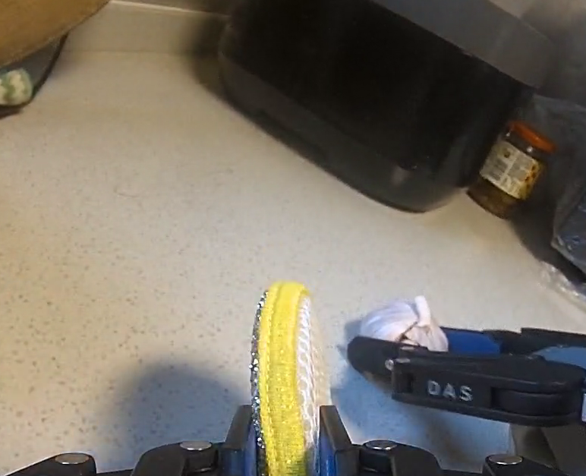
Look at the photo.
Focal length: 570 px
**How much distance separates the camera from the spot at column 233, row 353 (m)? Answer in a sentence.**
The spot at column 233, row 353 is at a depth of 0.291 m.

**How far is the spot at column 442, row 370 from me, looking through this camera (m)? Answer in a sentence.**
The camera is separated from the spot at column 442, row 370 by 0.254 m.

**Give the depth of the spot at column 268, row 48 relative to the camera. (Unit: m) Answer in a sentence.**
The spot at column 268, row 48 has a depth from the camera of 0.538 m.

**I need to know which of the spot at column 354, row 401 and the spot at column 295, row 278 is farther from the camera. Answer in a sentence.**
Looking at the spot at column 354, row 401 and the spot at column 295, row 278, the one further back is the spot at column 295, row 278.

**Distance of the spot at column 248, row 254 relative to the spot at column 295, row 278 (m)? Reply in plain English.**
Straight-line distance, the spot at column 295, row 278 to the spot at column 248, row 254: 0.035 m.

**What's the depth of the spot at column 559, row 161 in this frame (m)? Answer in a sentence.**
From the viewpoint of this photo, the spot at column 559, row 161 is 0.651 m away.

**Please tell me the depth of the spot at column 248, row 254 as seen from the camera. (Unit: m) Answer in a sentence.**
The z-distance from the camera to the spot at column 248, row 254 is 0.374 m.

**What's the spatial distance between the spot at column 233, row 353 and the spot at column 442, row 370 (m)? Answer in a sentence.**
distance from the spot at column 233, row 353 to the spot at column 442, row 370 is roughly 0.108 m

